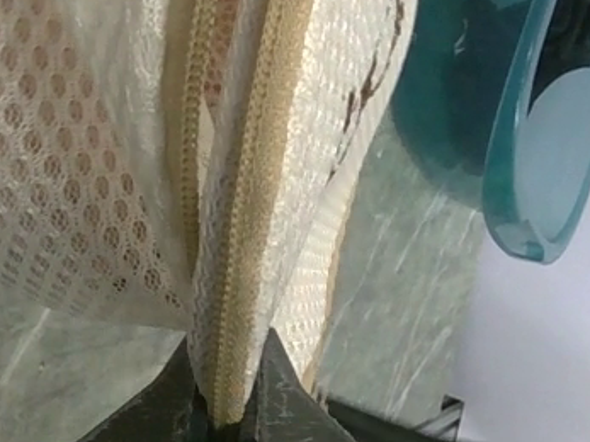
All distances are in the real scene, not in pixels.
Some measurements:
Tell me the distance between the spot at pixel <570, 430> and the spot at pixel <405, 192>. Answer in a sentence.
A string stretched from the spot at pixel <570, 430> to the spot at pixel <405, 192> would measure 12.9 inches.
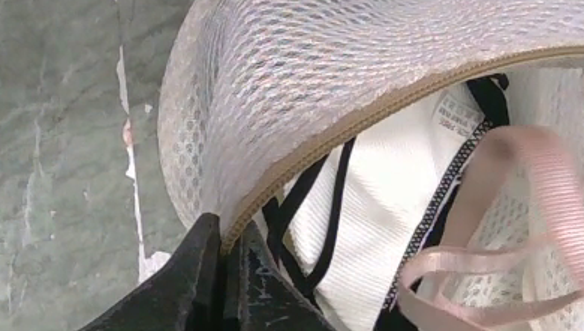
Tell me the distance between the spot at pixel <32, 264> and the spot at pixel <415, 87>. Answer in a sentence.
A string stretched from the spot at pixel <32, 264> to the spot at pixel <415, 87> would measure 6.7 inches.
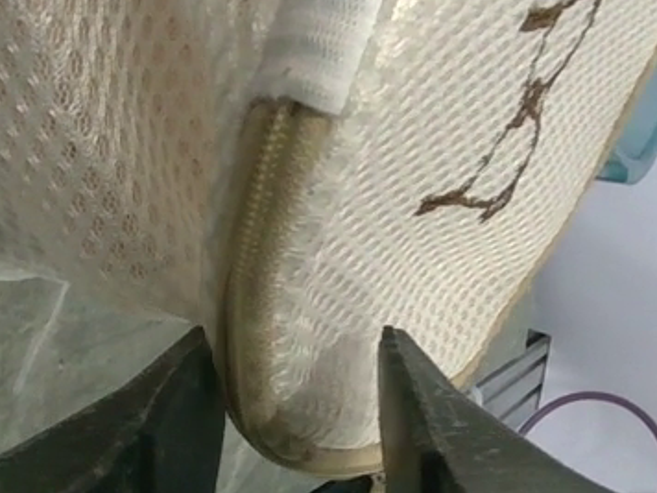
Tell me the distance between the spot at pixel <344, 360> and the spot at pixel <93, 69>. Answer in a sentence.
A string stretched from the spot at pixel <344, 360> to the spot at pixel <93, 69> would measure 2.5 inches.
